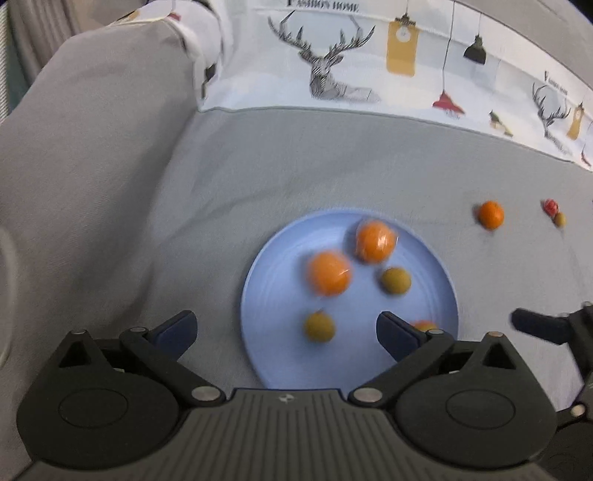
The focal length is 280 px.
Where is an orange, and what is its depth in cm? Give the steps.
Pixel: (330, 274)
Endpoints: (329, 251), (329, 295)
Apparent size = 295 - 251 = 44 px
Actual size ≈ 4.0 cm
Depth = focal length × actual size / apparent size = 280 × 4.0 / 44 = 25.5 cm
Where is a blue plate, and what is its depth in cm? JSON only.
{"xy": [278, 299], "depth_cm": 23.6}
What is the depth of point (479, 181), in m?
0.336
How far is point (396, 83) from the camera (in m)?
0.423
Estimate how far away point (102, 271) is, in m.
0.162
